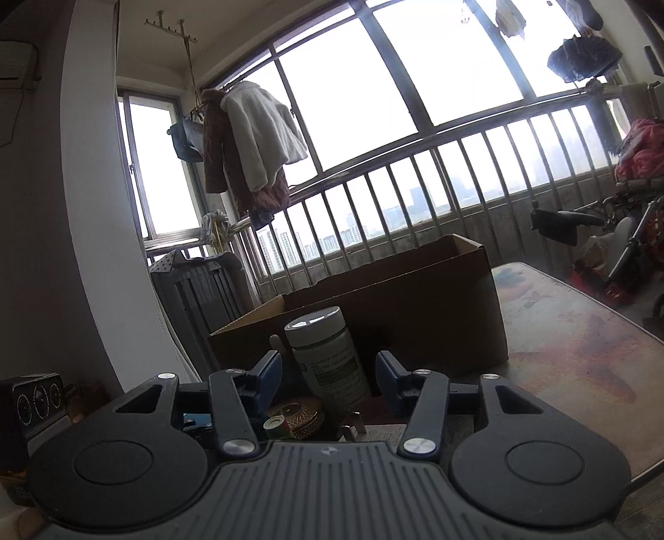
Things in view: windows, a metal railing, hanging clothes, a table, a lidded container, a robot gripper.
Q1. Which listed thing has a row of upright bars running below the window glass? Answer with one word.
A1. Railing

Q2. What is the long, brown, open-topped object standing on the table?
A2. A cardboard box

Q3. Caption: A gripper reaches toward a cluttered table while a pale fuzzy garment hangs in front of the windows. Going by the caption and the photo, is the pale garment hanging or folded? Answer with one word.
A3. Hanging

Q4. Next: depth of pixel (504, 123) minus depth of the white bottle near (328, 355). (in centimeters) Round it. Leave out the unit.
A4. 122

